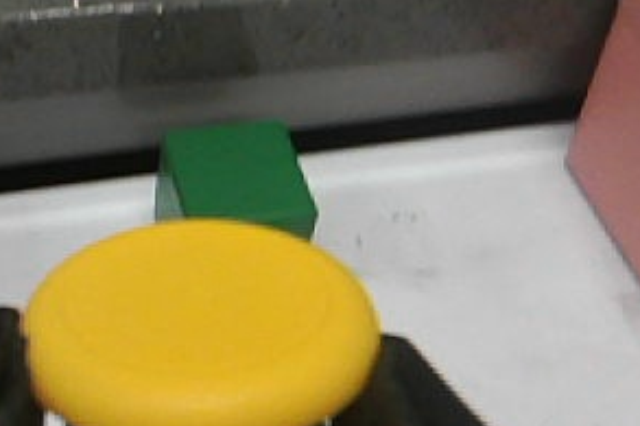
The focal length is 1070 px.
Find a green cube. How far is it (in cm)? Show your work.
Position in the image: (234, 171)
Opposite edges: (163, 164), (304, 182)
Span in pixels = sqrt((304 - 163)**2 + (182 - 164)**2) = 142 px
Physical span ~ 5.2 cm
Distance = focal length * physical span / span in pixels = 1070 * 5.2 / 142 = 39.2 cm
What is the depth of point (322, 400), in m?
0.102
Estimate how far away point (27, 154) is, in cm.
42.9
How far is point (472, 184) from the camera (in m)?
0.468
